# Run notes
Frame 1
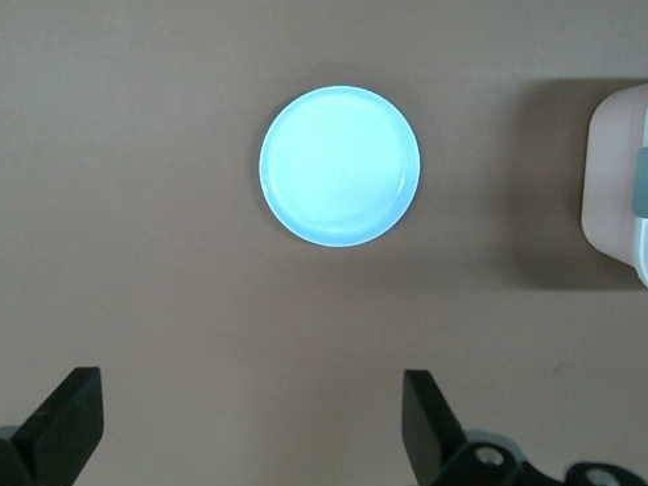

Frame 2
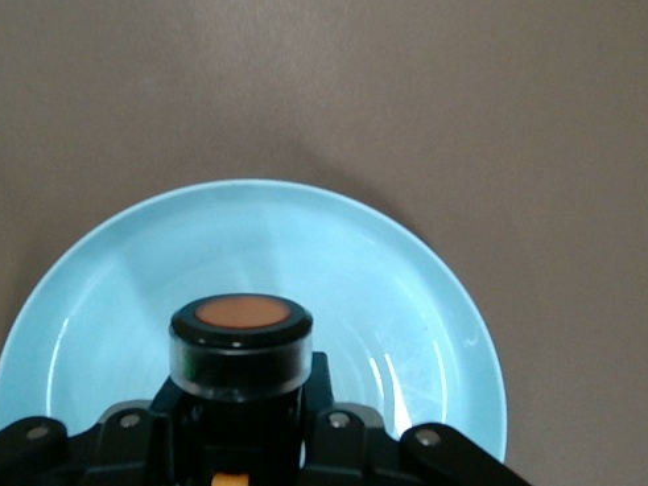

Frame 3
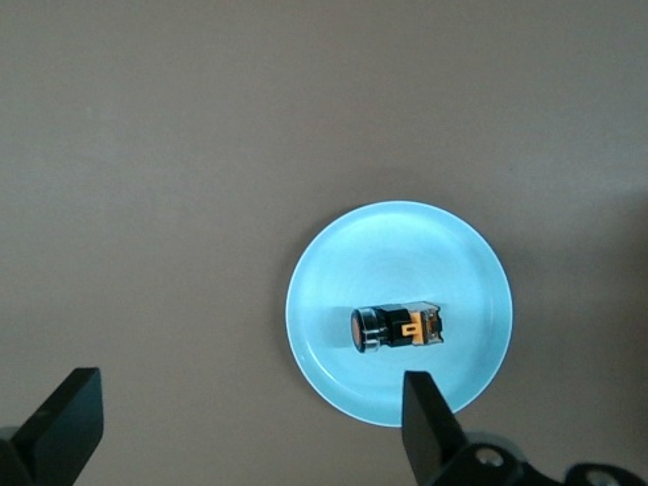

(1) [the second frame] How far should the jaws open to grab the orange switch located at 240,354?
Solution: ~3.4 cm
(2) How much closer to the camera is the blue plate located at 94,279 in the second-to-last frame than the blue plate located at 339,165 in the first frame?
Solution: 42.0 cm
